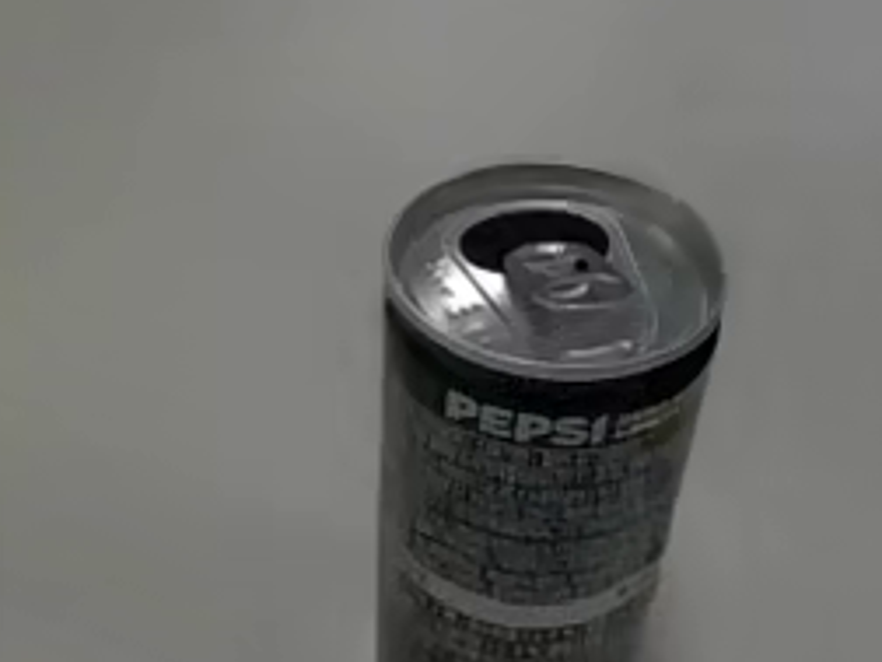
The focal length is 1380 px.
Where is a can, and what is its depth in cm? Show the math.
Pixel: (544, 474)
Edges: (379, 465), (683, 472)
Size in the image = √((683 − 379)² + (472 − 465)²) = 304 px
Physical size ≈ 5.0 cm
Distance from the camera = focal length × physical size / size in the image = 1380 × 5.0 / 304 = 22.7 cm
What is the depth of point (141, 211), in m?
0.395
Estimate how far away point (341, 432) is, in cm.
33.3
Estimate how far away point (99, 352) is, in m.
0.352
